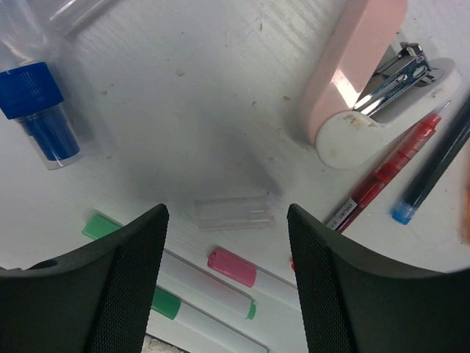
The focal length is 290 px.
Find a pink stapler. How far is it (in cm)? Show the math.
Pixel: (363, 98)
Edges: (299, 122), (408, 43)
Size in pixels = √((408 − 299)² + (122 − 43)²) = 135 px
True size ≈ 5.4 cm
Depth = focal length × true size ÷ size in pixels = 290 × 5.4 ÷ 135 = 11.6 cm
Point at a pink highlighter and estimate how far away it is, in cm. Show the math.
Pixel: (228, 264)
Edges: (252, 287), (261, 270)
Size in pixels = √((261 − 252)² + (287 − 270)²) = 19 px
True size ≈ 1.2 cm
Depth = focal length × true size ÷ size in pixels = 290 × 1.2 ÷ 19 = 18.3 cm
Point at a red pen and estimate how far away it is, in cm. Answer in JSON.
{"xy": [421, 132], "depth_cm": 14.2}
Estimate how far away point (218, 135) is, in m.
0.14
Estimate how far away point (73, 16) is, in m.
0.12
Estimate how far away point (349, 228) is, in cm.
17.4
